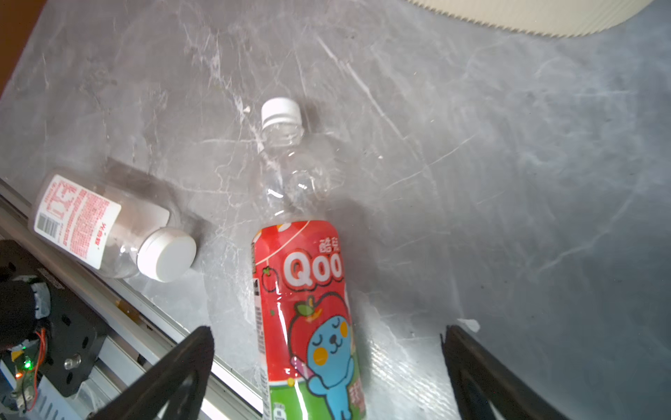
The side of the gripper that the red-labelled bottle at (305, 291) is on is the left.
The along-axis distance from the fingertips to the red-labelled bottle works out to 36mm.
